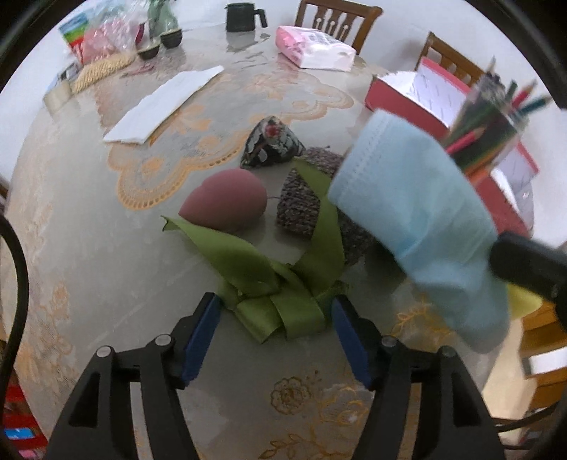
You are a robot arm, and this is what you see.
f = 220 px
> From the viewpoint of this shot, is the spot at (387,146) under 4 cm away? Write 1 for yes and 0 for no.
0
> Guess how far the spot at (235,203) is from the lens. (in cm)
Depth: 12.2 cm.
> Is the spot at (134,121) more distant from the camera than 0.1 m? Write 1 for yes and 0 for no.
1
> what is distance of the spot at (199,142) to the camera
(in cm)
It's about 18.1 cm away.
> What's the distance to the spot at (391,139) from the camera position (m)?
Depth: 0.062 m.
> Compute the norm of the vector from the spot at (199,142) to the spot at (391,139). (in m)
Somewhere around 0.173 m.
